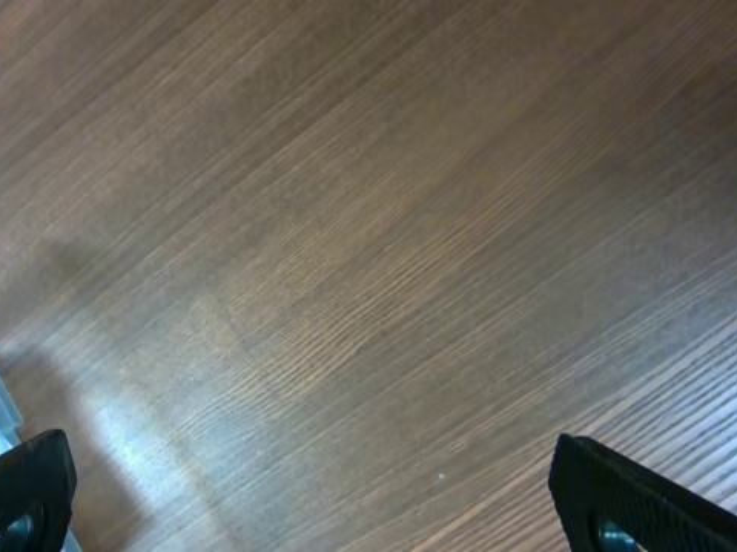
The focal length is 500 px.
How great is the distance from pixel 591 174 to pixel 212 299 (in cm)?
26.2

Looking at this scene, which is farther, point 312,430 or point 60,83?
point 60,83

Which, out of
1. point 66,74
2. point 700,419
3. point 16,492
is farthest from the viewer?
point 66,74

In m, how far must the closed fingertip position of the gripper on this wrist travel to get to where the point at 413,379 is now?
0.236

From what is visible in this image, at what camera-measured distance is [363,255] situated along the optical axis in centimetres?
33.4

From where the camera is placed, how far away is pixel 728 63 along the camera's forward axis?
317 mm

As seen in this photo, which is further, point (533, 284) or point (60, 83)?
point (60, 83)

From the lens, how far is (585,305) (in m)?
0.318

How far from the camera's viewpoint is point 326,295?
0.335 metres

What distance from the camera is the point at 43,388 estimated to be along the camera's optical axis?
1.159 ft

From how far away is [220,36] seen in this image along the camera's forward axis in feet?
1.164

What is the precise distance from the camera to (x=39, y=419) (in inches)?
13.87

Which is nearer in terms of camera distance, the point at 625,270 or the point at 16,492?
the point at 16,492

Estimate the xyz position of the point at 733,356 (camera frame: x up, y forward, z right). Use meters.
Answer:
(-0.047, 0.308, 0.211)

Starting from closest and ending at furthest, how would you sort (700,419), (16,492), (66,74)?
(16,492)
(700,419)
(66,74)

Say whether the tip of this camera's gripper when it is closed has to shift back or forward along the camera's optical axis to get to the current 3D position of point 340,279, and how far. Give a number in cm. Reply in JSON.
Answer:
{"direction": "forward", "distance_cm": 24.0}

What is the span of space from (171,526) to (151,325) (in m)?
0.142

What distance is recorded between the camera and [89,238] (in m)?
0.356

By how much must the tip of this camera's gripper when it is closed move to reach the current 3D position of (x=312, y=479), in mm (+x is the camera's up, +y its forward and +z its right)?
(-101, 234, -29)

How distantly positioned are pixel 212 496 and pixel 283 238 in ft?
0.606

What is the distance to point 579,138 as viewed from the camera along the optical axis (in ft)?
1.062

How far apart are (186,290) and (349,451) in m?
0.158

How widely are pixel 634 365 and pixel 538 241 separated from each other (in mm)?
93

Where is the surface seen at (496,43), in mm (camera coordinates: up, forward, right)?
(152, 333, 83)

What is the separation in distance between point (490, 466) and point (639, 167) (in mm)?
206

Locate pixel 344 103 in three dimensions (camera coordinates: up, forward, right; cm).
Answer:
(11.9, 34.1, -1.7)

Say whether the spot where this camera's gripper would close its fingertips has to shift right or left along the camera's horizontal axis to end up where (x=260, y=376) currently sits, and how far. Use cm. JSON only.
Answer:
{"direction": "left", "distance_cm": 6.6}
